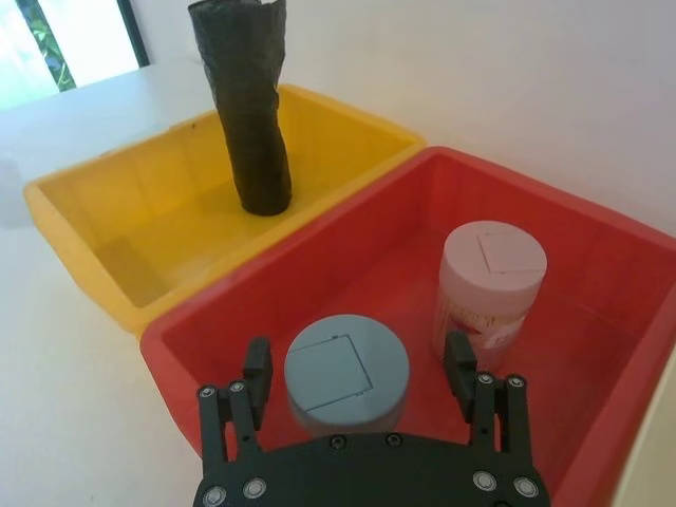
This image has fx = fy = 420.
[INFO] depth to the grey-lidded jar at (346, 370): 17 cm.
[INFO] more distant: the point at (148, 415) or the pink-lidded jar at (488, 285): The point at (148, 415).
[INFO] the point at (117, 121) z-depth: 54 cm.
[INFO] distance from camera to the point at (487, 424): 14 cm.
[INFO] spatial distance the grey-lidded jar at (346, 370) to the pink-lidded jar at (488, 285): 8 cm.
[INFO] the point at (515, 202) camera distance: 28 cm.
